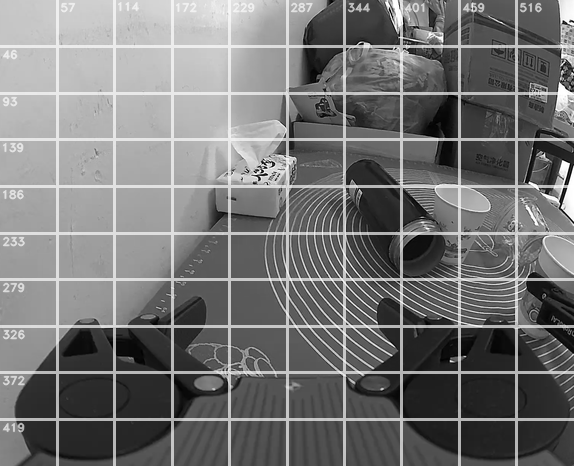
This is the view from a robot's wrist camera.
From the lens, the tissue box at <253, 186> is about 37.1 cm away.
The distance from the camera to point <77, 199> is 18.1 cm.
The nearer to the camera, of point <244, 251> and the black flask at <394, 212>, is the black flask at <394, 212>.
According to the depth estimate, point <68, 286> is 17.6 cm from the camera.
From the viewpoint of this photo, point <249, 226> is 37.8 cm away.
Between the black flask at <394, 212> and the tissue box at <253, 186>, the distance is 18.4 cm.
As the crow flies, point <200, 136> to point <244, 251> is 16.2 cm.
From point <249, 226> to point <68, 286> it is 24.4 cm.
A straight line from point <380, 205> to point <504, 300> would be 18.5 cm long.
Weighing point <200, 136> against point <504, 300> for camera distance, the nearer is point <504, 300>.
